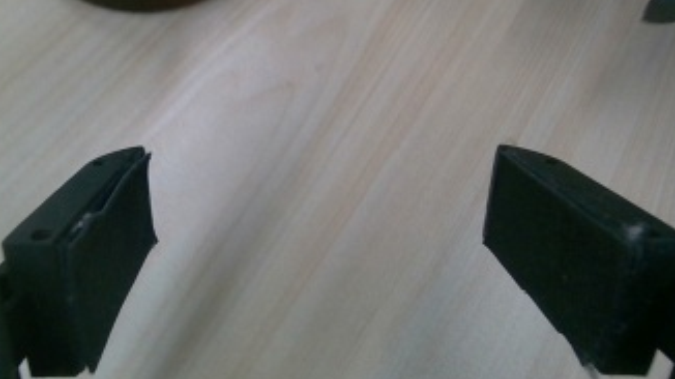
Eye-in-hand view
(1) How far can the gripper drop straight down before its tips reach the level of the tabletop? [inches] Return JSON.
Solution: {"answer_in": 2.1}
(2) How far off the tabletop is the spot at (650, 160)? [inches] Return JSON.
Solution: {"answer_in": 0.0}
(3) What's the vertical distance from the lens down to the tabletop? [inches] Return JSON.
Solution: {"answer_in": 6.3}
